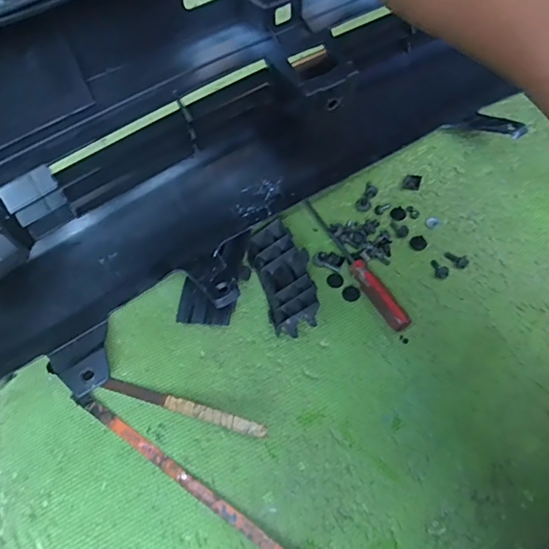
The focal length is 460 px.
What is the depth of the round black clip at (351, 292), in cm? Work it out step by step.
Edge pixels: (341, 294), (360, 294)
Actual size parallel to the image plane ≈ 2.2 cm
Size in pixels = 360 - 341 = 19 px
Depth = focal length * actual size / size in pixels = 460 * 2.2 / 19 = 53.3 cm
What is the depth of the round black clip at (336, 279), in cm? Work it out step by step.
Edge pixels: (326, 280), (343, 280)
Actual size parallel to the image plane ≈ 2.1 cm
Size in pixels = 343 - 326 = 17 px
Depth = focal length * actual size / size in pixels = 460 * 2.1 / 17 = 56.8 cm
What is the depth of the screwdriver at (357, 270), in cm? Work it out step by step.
Edge pixels: (305, 200), (405, 329)
Actual size parallel to the image plane ≈ 19.5 cm
Size in pixels = sqrt((405 - 305)^2 + (329 - 200)^2) = 163 px
Depth = focal length * actual size / size in pixels = 460 * 19.5 / 163 = 55.0 cm
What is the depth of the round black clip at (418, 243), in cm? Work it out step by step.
Edge pixels: (409, 243), (427, 243)
Actual size parallel to the image plane ≈ 2.3 cm
Size in pixels = 427 - 409 = 18 px
Depth = focal length * actual size / size in pixels = 460 * 2.3 / 18 = 58.8 cm
